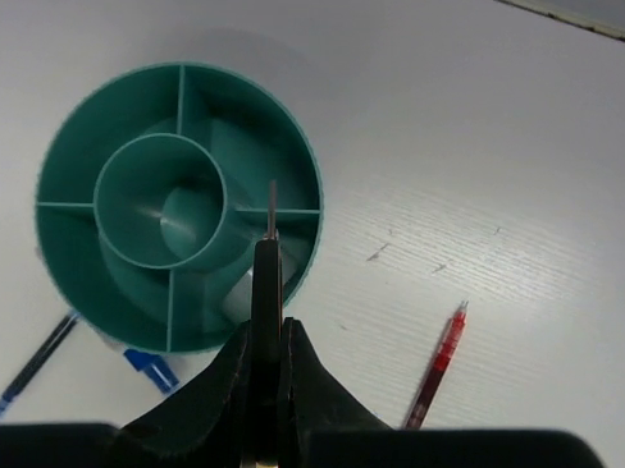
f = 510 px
Prompt: Which would the camera see as farther away: the slim pen located at (265, 267) or the point at (226, 322)?
Response: the point at (226, 322)

Prompt: distance camera the point at (14, 180)
Answer in centimeters.
Response: approximately 34.8 cm

Prompt: Estimate the camera's range to the point at (194, 14). Answer in centimeters.
Response: approximately 35.5 cm

Prompt: Tell me if the point at (406, 19) is farther away than the point at (131, 134). (Y/N)
Response: Y

